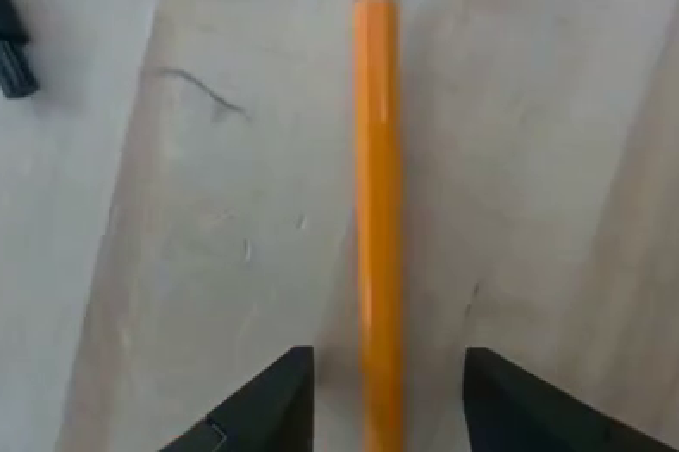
fingertip-to-orange pencil at column 376, row 218 lateral offset: left: 0.003 m
depth to the orange pencil at column 376, row 218: 0.101 m
the orange pencil at column 376, row 218 vertical offset from gripper line, end-effector frame: up: 0.030 m
